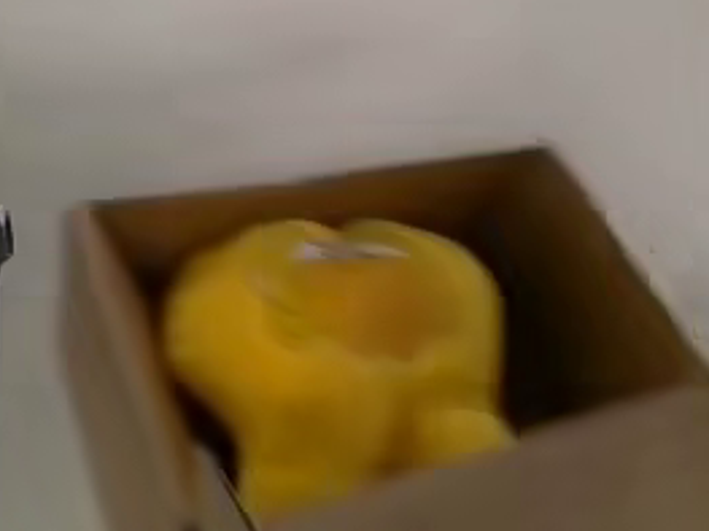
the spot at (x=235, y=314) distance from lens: 24.7 centimeters
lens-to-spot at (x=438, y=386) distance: 25.1 centimeters
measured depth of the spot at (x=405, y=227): 27.8 centimeters
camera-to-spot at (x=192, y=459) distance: 21.5 centimeters
